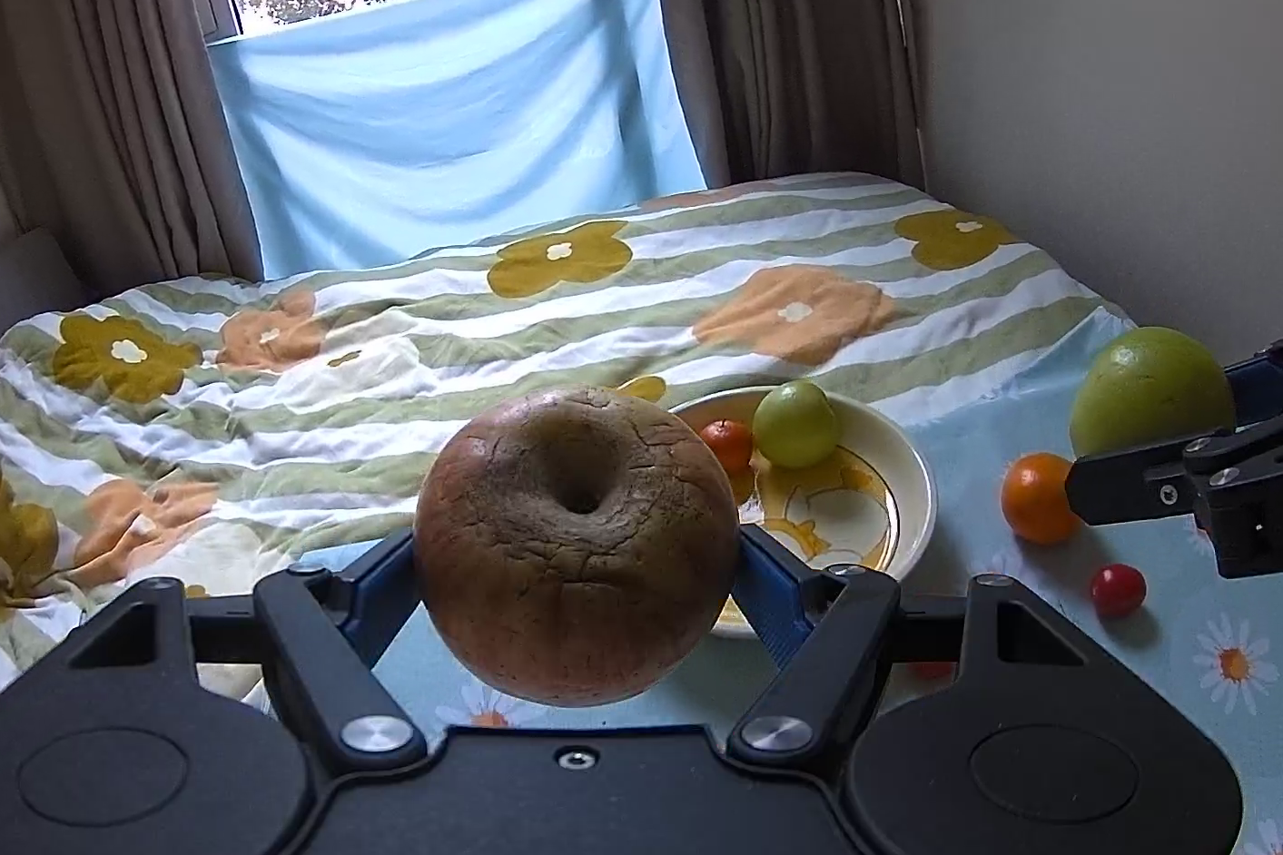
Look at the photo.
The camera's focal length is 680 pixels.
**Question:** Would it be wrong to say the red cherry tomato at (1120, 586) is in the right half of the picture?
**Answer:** No.

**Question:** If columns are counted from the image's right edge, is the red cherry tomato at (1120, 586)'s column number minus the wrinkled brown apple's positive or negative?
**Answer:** Negative.

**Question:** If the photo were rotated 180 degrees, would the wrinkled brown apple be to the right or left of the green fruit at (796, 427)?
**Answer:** Right.

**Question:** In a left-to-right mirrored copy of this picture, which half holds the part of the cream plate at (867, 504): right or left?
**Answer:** Left.

